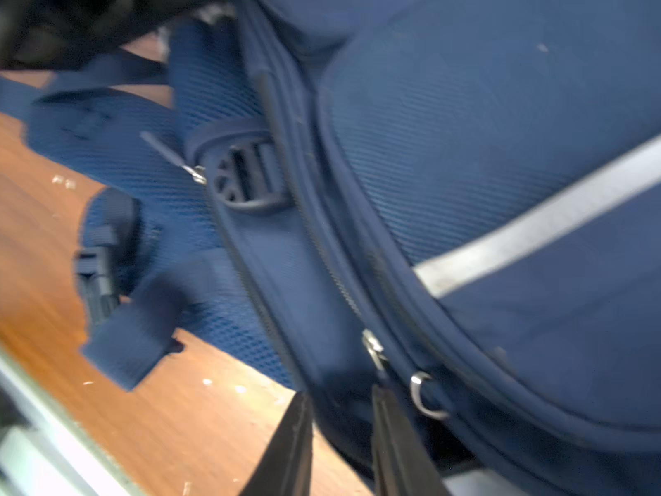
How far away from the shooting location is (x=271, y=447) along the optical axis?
0.068 m

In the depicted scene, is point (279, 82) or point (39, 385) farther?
point (39, 385)

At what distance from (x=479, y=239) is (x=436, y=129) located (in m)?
0.042

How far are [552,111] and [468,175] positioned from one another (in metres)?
0.039

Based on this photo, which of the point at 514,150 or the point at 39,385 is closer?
the point at 514,150

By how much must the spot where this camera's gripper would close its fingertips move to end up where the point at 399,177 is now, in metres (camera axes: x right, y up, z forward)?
(0.028, 0.074, 0.009)

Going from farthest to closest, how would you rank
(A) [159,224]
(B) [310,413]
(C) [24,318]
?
1. (C) [24,318]
2. (A) [159,224]
3. (B) [310,413]

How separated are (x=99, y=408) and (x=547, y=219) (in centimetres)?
27.1

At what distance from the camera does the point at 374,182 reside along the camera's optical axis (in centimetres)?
10.4

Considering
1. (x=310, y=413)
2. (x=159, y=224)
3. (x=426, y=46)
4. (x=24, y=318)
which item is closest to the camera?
(x=310, y=413)

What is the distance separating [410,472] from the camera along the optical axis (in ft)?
0.205

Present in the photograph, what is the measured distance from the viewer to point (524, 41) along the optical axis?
111 mm

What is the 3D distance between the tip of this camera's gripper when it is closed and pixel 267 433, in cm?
9.6

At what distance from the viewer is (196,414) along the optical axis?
17.5cm

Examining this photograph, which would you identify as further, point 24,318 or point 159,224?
point 24,318

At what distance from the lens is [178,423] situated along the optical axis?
17.6 centimetres

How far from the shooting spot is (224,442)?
0.555 ft

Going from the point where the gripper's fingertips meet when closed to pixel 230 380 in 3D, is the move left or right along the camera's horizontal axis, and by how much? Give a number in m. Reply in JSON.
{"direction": "left", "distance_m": 0.062}

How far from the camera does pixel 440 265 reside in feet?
0.326

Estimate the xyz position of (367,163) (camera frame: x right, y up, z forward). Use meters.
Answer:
(0.014, 0.030, 0.106)

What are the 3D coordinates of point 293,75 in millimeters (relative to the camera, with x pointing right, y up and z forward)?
(-16, 69, 118)

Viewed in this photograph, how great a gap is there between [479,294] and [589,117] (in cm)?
7.2

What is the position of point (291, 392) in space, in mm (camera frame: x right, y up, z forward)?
(-24, -82, 171)

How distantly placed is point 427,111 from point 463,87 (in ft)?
0.056

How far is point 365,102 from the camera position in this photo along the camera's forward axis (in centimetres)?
11.2

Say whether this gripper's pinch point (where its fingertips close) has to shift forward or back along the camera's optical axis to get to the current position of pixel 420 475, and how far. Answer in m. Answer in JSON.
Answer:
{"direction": "back", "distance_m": 0.034}
